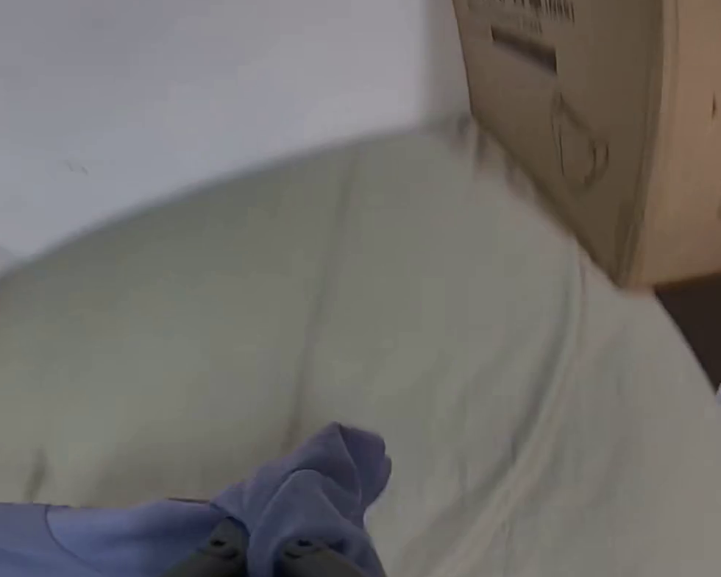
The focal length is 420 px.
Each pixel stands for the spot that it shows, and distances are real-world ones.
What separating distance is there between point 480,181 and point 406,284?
0.283 m

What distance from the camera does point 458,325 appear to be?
47.4 centimetres

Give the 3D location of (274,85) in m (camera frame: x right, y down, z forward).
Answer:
(-0.160, -0.438, 0.823)

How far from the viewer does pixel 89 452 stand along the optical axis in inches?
16.69

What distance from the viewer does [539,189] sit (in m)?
0.649

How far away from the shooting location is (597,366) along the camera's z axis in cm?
39.9

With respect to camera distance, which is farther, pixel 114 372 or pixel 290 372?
pixel 114 372

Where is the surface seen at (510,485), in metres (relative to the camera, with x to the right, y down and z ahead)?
(0.139, 0.163, 0.329)

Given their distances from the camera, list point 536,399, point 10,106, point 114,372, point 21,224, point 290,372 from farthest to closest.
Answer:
point 21,224, point 10,106, point 114,372, point 290,372, point 536,399

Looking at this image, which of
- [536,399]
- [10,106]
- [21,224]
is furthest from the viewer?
[21,224]

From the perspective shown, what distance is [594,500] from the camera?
0.302 m

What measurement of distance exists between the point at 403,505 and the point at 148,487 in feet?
0.906

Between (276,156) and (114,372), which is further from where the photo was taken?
(276,156)

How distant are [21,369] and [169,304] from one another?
1.145 ft

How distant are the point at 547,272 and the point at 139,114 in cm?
85.1

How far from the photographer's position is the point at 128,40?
0.691 m

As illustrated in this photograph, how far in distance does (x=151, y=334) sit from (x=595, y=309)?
61.1 centimetres

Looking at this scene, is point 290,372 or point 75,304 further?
point 75,304

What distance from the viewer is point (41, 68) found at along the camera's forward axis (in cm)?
66.3

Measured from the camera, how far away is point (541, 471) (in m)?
0.333

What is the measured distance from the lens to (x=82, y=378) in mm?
534

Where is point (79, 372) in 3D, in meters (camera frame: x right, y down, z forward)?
(-0.442, 0.126, 0.545)

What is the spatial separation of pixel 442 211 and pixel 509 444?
391mm
